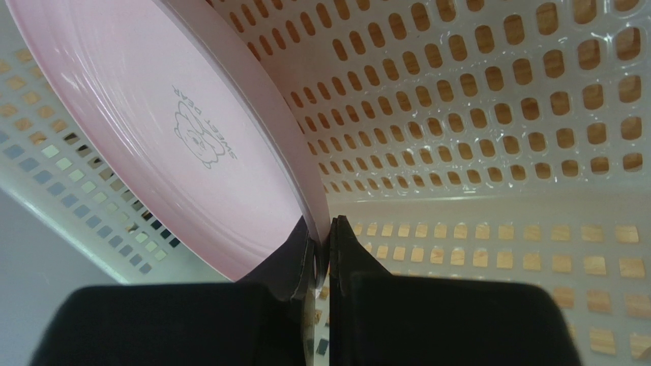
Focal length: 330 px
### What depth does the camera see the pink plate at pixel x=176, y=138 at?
approx. 0.178 metres

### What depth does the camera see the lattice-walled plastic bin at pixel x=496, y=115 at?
approx. 0.136 metres

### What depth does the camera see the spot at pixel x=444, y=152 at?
approx. 0.159 metres

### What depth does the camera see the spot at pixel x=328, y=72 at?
approx. 0.160 metres

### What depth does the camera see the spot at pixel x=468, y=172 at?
approx. 0.160 metres

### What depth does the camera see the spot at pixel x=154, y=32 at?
approx. 0.125 metres

